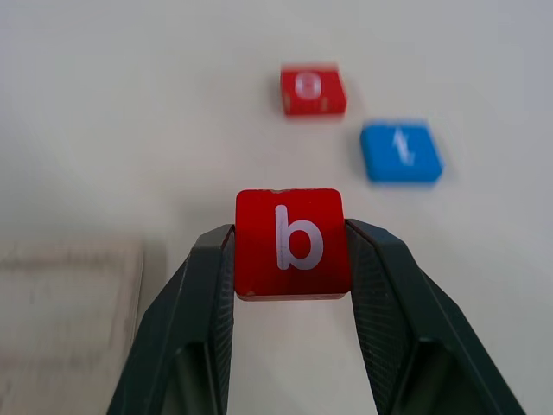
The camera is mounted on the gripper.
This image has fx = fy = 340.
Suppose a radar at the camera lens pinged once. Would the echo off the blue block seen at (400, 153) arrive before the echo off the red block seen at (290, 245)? no
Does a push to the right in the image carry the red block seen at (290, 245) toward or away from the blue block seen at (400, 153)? toward
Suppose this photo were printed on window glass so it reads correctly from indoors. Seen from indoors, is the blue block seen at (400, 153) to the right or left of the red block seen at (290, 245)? right
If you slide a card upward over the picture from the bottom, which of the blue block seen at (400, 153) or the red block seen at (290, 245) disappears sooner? the red block
